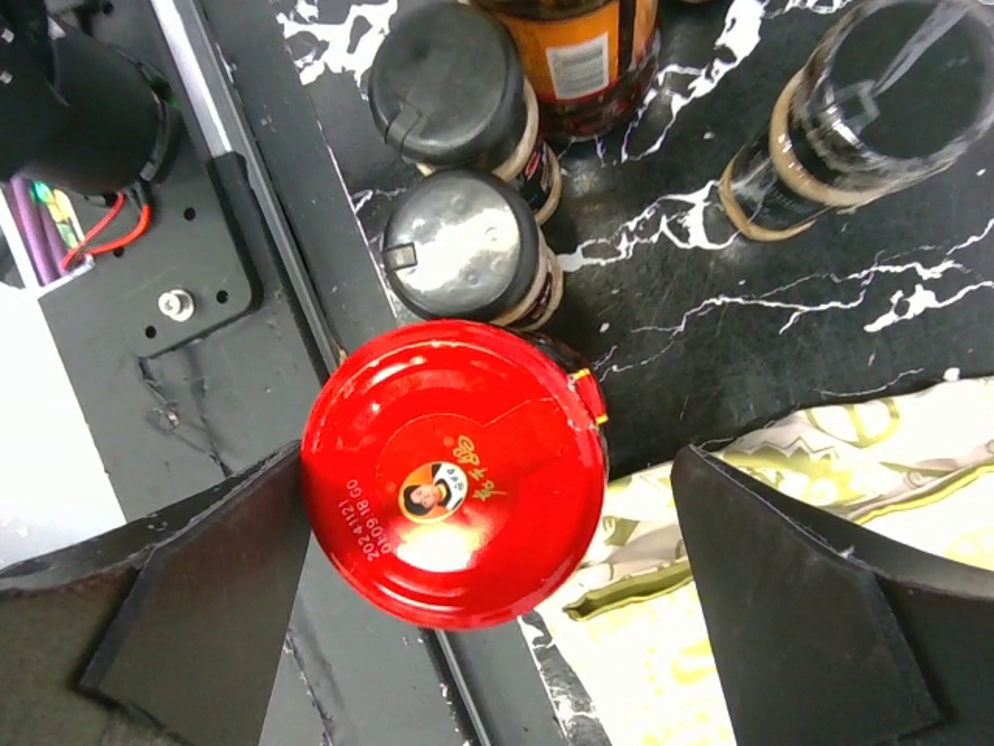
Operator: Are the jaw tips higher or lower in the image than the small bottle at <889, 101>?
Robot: Lower.
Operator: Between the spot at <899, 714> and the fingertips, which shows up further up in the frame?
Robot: The fingertips.
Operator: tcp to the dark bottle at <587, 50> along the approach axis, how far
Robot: Around 102 mm.
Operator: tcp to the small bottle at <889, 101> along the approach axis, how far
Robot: Around 51 mm.
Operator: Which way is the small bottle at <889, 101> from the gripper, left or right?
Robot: Right.
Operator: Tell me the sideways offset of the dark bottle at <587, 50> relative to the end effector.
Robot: Right: 26 mm.
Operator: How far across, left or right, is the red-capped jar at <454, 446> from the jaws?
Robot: Left: 8 mm.
